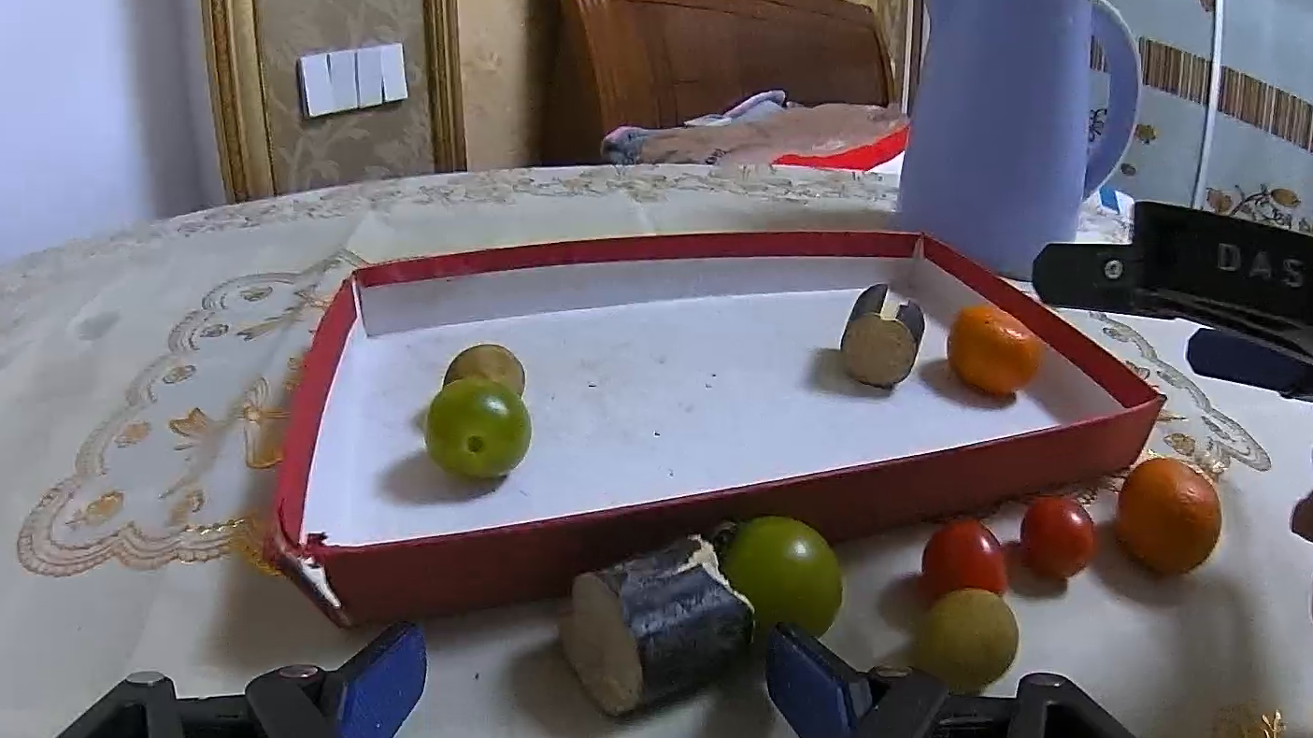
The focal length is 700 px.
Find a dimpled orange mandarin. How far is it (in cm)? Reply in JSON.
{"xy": [1167, 515], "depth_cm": 17.7}
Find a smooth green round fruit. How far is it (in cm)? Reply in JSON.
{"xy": [787, 574], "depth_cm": 16.0}
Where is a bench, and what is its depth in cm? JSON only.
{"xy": [91, 611], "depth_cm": 17.6}
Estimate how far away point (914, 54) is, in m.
2.58
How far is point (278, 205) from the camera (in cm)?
57.2
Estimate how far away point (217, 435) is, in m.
0.26
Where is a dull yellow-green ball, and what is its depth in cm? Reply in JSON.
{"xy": [966, 639], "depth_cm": 15.2}
